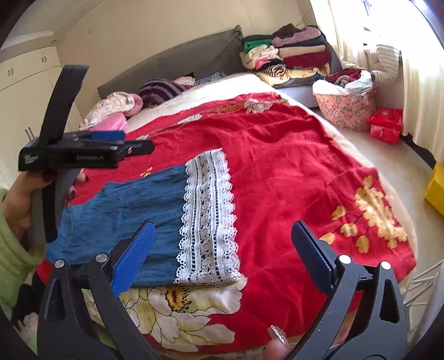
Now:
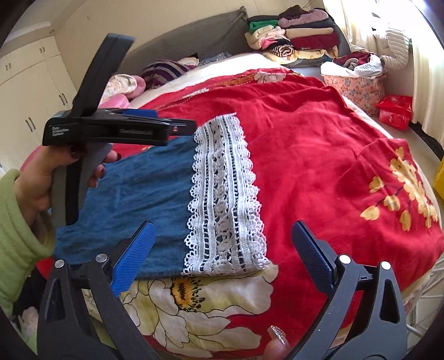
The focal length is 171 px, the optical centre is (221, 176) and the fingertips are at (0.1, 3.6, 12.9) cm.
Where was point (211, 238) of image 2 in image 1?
[197, 256]
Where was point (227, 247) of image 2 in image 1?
[208, 263]
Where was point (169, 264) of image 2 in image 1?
[165, 275]
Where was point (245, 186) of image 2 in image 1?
[224, 216]
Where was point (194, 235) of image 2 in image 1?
[184, 253]
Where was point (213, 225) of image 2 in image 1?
[199, 246]
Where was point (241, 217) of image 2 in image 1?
[218, 241]
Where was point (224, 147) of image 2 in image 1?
[210, 181]
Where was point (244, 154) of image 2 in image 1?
[226, 188]
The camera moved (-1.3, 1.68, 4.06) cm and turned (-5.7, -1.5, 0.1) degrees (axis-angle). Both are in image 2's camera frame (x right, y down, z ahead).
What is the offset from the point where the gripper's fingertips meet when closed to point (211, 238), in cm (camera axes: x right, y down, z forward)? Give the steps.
In image 1: (197, 256)
Lens distortion: small
Without the rotation = (197, 256) rotated by (5.7, 1.5, -0.1) degrees = (203, 236)
Shift in x = 203 - 211 = -8 px, too small to triangulate
Depth ~ 13.5 cm
Right of the camera ~ -0.8 cm
Down from the camera ~ 5.1 cm
Offset = (right, down, depth) - fingertips = (-0.8, 5.1, 13.5) - (0.1, 3.6, 12.9) = (-0.9, 1.5, 0.6) cm
Between the fingers? maybe
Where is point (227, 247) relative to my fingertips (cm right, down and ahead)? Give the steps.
In image 1: (208, 263)
Lens distortion: too large to triangulate
Depth ~ 12.0 cm
Right of the camera ~ 0.4 cm
Down from the camera ~ 5.3 cm
Offset = (right, down, depth) - fingertips = (0.4, 5.3, 12.0) - (0.1, 3.6, 12.9) = (0.3, 1.7, -0.9) cm
Between the fingers? maybe
